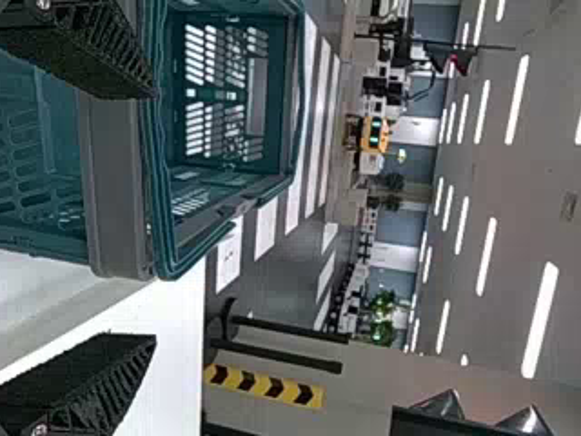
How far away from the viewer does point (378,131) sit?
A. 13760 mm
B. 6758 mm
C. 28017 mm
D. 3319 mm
B. 6758 mm

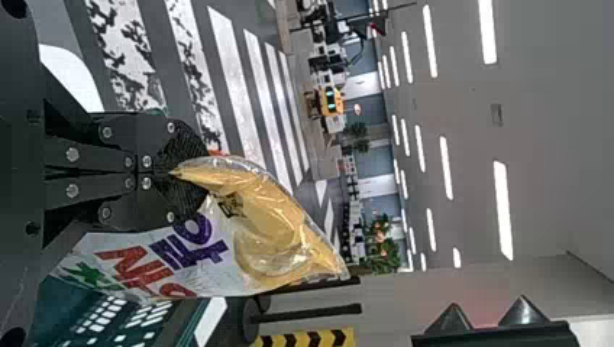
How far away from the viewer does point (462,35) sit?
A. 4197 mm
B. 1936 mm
A. 4197 mm

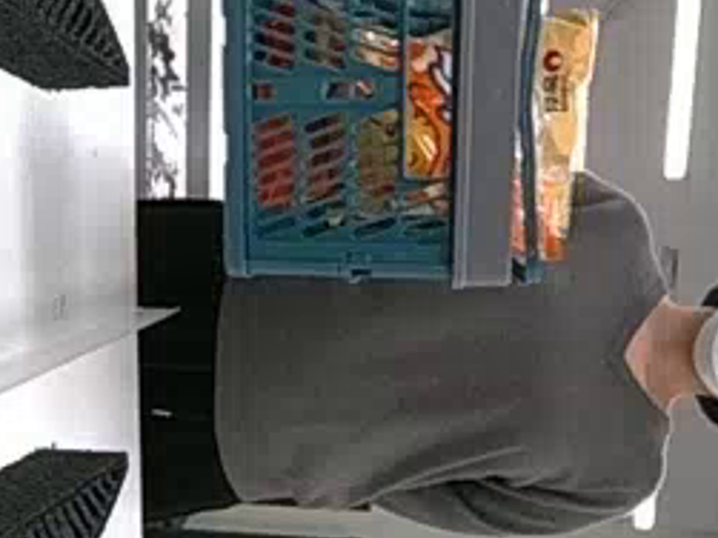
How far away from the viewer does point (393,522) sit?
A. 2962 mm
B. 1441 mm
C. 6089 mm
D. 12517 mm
A. 2962 mm

